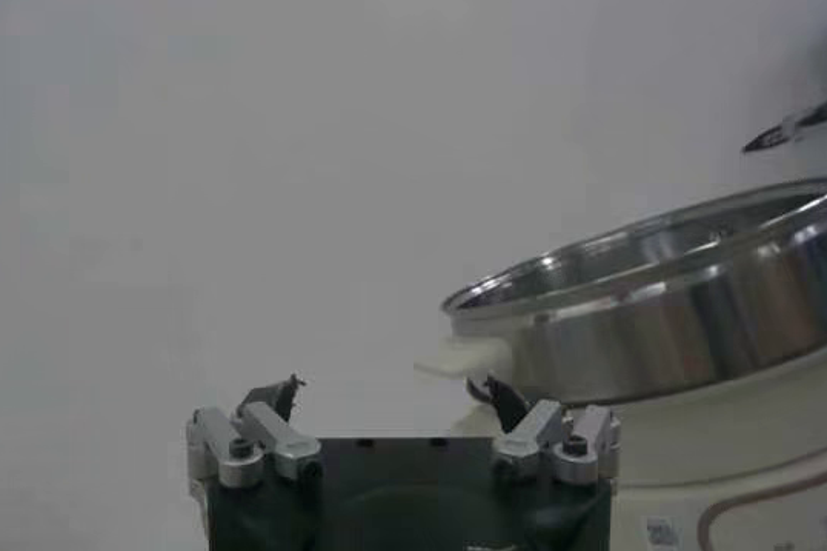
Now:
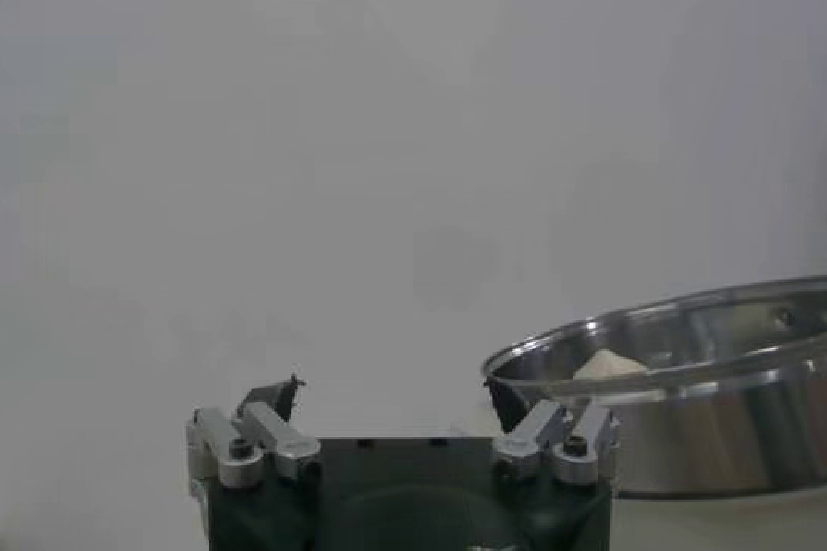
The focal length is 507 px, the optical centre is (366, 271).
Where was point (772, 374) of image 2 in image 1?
[714, 270]
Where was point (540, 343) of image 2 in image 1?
[498, 282]
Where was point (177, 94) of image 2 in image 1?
[106, 55]
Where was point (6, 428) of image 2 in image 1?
out of view
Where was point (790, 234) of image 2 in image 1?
[728, 168]
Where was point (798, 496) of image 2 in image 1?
[741, 383]
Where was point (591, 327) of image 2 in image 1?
[546, 262]
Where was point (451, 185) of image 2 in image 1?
[400, 136]
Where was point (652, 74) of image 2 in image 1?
[592, 16]
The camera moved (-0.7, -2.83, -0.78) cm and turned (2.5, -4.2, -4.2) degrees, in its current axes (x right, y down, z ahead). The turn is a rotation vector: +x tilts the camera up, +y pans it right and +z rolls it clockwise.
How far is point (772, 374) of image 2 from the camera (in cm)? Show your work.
In image 1: (714, 270)
Lens distortion: small
Without the rotation = (714, 270) rotated by (-2.5, 4.2, 4.2) degrees = (771, 321)
Shift in y = 321 − 374 = -53 px
Pixels from centre = 321 − 271 = 50 px
Depth = (focal length × move down − pixels from centre × move ahead) / shift = (507 × (-2.83) − 50 × (-0.78)) / (-53) = (-1434.81 − (-39)) / (-53) = -1395.81 / (-53) = 26.3 cm
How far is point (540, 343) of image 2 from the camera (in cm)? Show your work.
In image 1: (498, 282)
Lens distortion: small
Without the rotation = (498, 282) rotated by (-2.5, 4.2, 4.2) degrees = (537, 316)
Shift in y = 316 − 343 = -27 px
Pixels from centre = 316 − 271 = 45 px
Depth = (focal length × move down − pixels from centre × move ahead) / shift = (507 × (-2.83) − 45 × (-0.78)) / (-27) = (-1434.81 − (-35.1)) / (-27) = -1399.71 / (-27) = 51.8 cm
